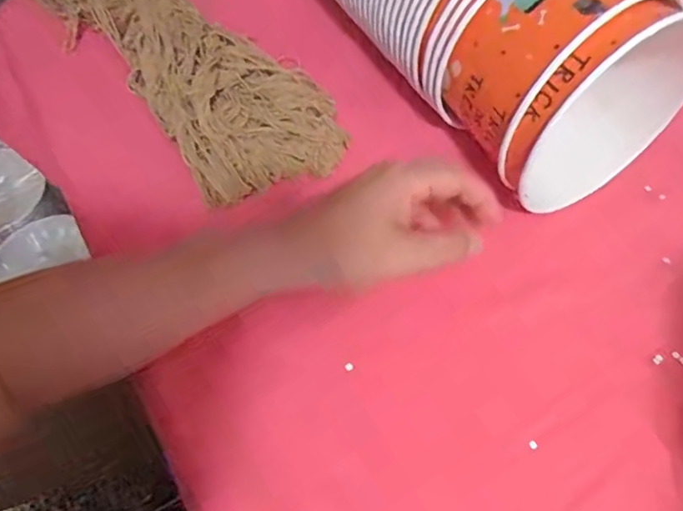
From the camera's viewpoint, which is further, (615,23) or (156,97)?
(156,97)

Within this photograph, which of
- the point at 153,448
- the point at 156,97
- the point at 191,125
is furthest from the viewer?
the point at 156,97

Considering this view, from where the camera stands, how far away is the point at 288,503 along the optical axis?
1.110 ft

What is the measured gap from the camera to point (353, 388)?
35.8 centimetres

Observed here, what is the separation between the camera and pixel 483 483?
0.34 meters

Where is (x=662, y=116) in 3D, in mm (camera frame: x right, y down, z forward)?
(250, -108, 431)

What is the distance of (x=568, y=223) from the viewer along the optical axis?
1.484 feet

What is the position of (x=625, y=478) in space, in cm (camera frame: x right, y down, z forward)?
(18.0, 14.1, 34.8)

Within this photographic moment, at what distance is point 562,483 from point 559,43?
0.911ft

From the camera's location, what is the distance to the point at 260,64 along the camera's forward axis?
1.541 feet

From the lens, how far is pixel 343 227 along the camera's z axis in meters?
0.32

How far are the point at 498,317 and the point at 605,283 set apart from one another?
0.10 m

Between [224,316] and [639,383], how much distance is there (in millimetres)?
287

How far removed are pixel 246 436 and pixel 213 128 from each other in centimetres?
22.9

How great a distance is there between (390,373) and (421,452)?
0.05 meters

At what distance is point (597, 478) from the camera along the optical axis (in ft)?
1.14

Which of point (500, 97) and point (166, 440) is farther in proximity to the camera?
point (500, 97)

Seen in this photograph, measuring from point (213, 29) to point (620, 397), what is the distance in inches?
17.15

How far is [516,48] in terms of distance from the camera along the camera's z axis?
371 millimetres

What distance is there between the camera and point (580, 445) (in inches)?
14.10

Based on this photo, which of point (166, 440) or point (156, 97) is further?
point (156, 97)

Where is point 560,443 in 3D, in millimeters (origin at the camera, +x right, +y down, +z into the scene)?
(143, 122, 358)

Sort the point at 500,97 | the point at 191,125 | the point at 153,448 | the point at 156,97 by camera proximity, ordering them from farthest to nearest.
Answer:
1. the point at 156,97
2. the point at 191,125
3. the point at 500,97
4. the point at 153,448
